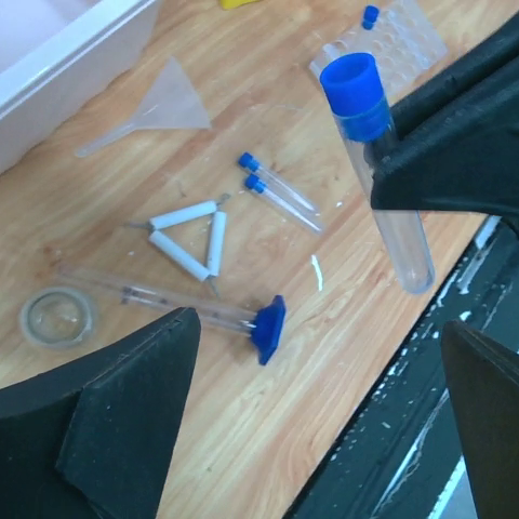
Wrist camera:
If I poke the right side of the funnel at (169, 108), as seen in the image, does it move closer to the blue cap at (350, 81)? no
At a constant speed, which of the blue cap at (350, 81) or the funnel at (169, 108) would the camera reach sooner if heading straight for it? the blue cap
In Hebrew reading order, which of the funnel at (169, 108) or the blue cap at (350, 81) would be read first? the blue cap
